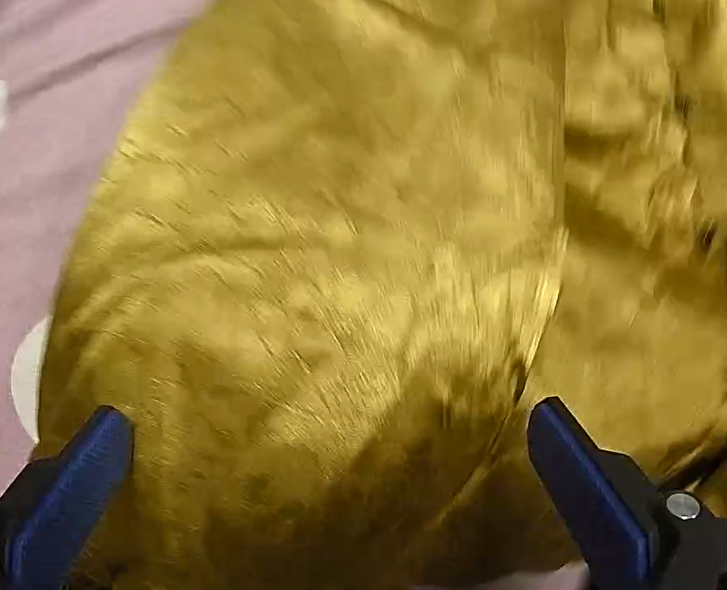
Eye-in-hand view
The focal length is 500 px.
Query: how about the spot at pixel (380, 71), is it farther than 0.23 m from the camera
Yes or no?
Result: No
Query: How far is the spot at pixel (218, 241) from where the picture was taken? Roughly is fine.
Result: 14 cm
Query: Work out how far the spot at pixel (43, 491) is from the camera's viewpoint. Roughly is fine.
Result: 7 cm
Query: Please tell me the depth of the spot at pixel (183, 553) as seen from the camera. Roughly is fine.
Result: 12 cm
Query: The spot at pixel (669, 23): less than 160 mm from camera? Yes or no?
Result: No
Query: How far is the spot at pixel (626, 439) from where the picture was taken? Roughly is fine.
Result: 16 cm
